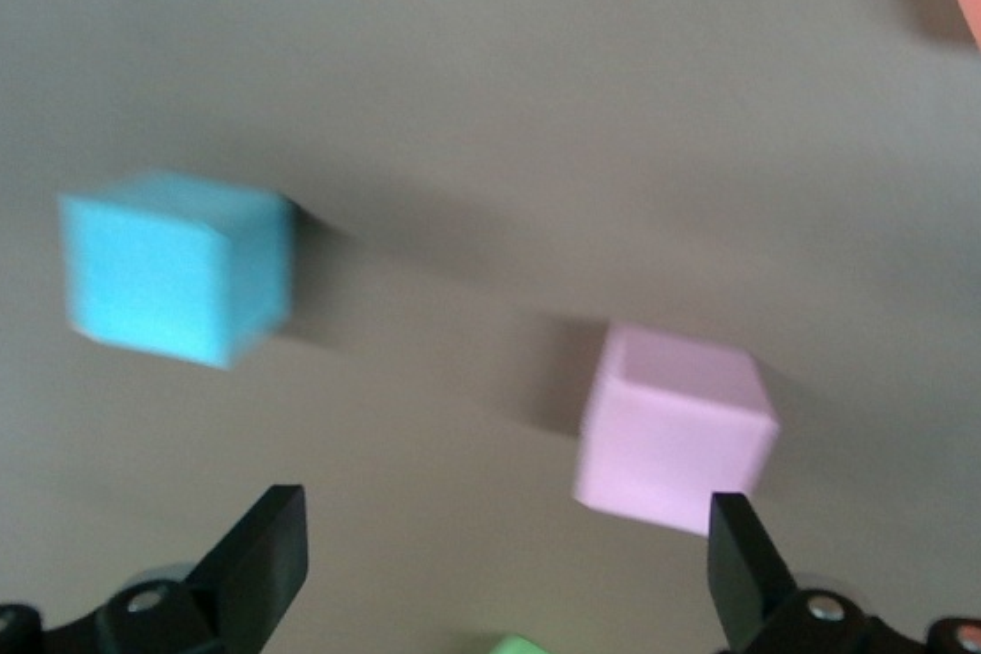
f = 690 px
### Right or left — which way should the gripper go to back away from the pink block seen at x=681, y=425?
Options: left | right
left

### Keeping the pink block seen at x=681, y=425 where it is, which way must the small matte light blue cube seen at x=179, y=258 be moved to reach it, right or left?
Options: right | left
right

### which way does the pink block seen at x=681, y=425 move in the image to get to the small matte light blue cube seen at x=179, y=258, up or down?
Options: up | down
up

